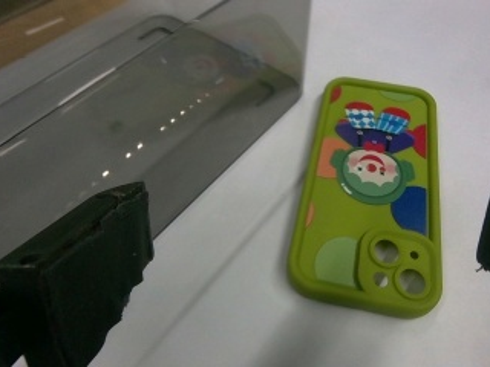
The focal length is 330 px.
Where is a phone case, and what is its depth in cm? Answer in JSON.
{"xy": [365, 248], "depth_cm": 16.7}
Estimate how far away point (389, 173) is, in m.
0.192
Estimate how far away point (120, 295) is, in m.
0.070
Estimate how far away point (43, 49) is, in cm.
26.2
